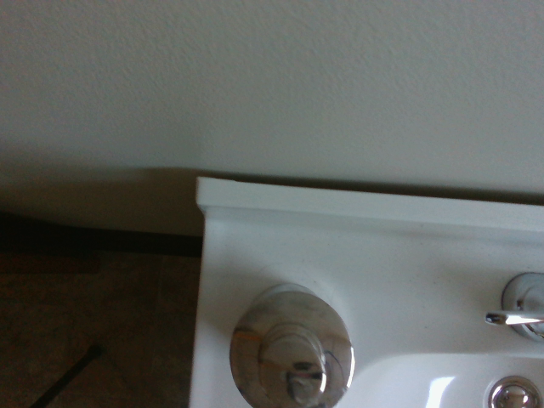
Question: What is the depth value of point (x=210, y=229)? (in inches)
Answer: 15.6 inches

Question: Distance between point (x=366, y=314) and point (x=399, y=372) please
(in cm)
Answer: 5.2 centimeters

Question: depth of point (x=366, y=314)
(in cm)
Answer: 39.7 centimeters

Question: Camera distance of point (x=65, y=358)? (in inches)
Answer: 46.0 inches

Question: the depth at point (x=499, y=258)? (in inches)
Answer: 15.8 inches

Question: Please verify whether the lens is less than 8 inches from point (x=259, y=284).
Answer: no

